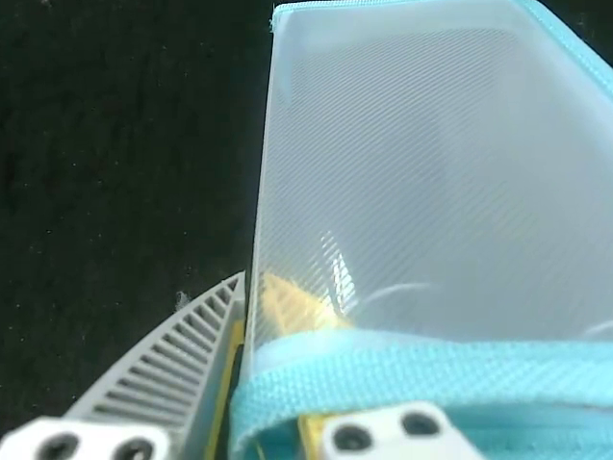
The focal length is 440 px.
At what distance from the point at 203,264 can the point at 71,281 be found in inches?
2.36

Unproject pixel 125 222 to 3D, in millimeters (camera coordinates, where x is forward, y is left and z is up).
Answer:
(209, 87, 3)

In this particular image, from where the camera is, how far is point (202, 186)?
0.711 ft

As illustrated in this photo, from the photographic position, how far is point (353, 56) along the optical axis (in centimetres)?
21.7

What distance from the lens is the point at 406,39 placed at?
222 mm

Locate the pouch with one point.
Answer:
[422, 191]

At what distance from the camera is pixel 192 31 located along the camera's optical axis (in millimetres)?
233

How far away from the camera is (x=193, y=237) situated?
8.31 inches

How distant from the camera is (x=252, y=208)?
0.711ft

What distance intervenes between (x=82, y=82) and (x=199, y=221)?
95mm

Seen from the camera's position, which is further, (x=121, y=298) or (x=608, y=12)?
(x=608, y=12)

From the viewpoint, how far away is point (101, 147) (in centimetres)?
21.5

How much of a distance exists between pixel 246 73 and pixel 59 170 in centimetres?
10.6

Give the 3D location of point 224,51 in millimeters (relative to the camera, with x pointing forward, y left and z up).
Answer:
(233, 44, 96)

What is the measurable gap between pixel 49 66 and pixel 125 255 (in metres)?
0.107

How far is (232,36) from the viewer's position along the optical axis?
235mm
